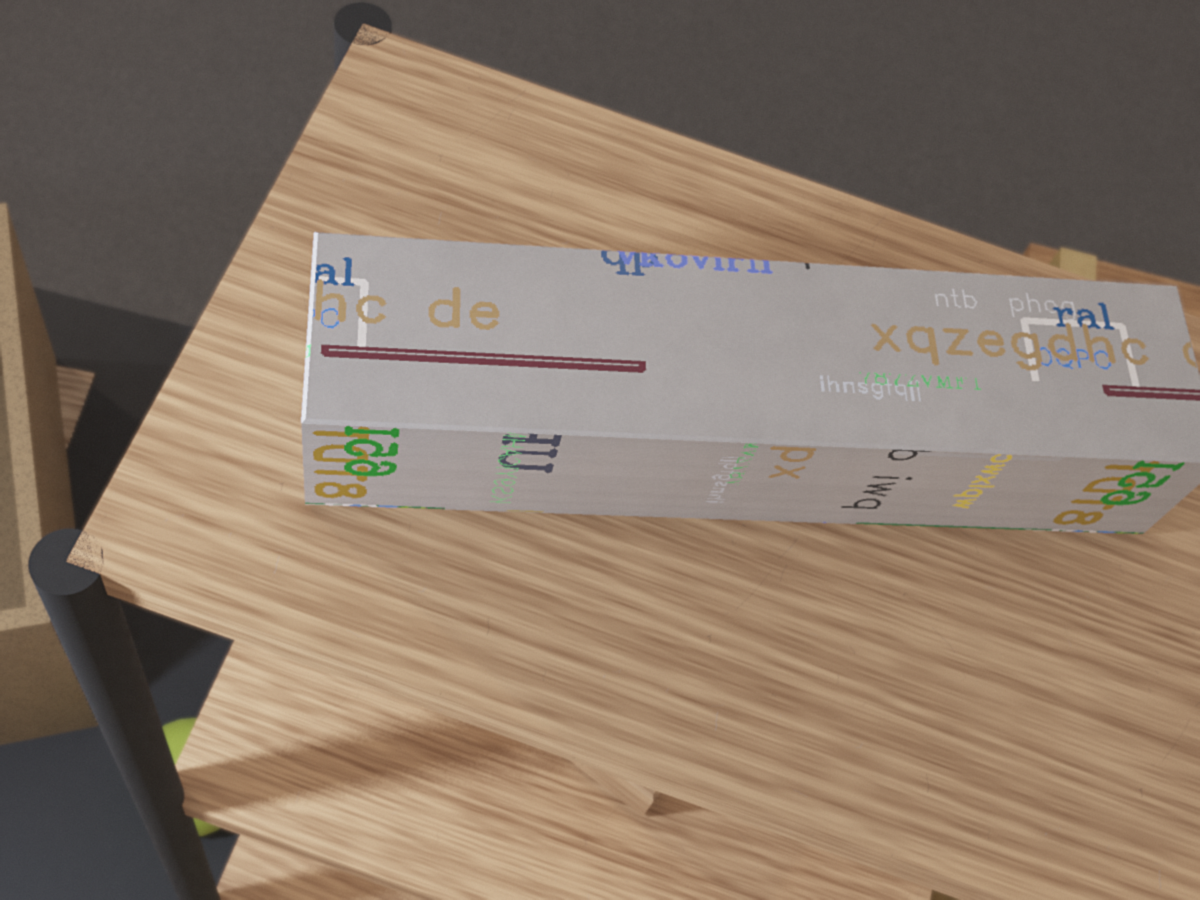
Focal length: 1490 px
Q: Camera distance of the box at column 741, row 389?
A: 0.321 meters
Q: Is the separation between the point at column 437, row 853 and the camera under 0.2 meters?
A: no
Q: Depth reading at the point at column 564, row 610?
A: 0.333 meters
